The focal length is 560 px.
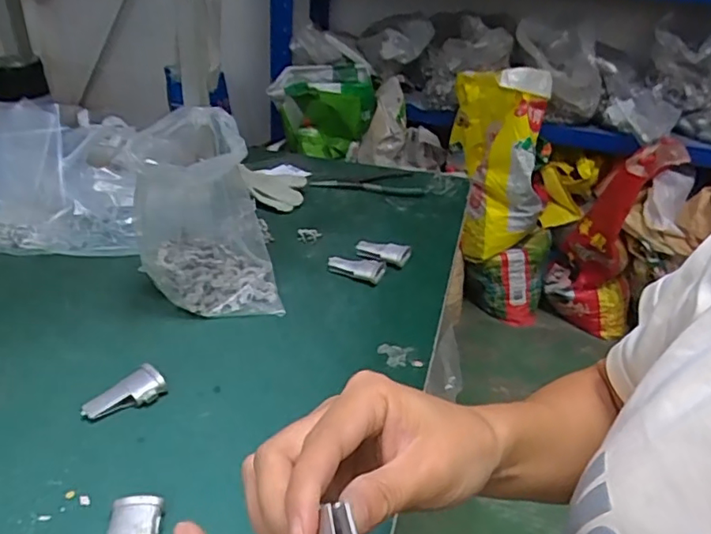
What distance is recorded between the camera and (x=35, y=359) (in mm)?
529

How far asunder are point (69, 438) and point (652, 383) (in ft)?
1.375

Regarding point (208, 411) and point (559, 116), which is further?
point (559, 116)

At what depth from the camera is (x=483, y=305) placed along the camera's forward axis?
5.884 feet

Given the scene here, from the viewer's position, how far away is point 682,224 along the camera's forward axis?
1.628 meters

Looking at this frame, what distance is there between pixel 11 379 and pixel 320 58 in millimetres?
1655

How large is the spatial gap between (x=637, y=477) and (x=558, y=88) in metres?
1.579

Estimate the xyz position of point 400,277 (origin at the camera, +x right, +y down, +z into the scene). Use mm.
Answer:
(53, 13, 671)

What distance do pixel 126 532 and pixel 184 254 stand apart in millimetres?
321

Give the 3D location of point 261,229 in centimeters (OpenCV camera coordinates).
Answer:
(-12.3, -4.9, 74.3)

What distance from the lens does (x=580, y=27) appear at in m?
1.605

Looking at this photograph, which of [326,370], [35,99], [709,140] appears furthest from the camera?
[709,140]

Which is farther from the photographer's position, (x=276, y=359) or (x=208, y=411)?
(x=276, y=359)

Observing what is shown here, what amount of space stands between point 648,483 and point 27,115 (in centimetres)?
78.6

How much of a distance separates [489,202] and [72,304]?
4.250 feet

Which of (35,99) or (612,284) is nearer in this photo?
(35,99)

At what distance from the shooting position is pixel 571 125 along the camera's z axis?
1.731 meters

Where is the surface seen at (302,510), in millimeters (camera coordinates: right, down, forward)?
(-18, 82, 190)

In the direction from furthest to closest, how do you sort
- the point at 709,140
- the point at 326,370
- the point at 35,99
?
the point at 709,140, the point at 35,99, the point at 326,370

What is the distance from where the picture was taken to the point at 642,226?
65.62 inches

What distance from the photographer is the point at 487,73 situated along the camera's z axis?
5.145 ft

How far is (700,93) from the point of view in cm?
170.0

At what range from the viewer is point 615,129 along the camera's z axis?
1.694 metres
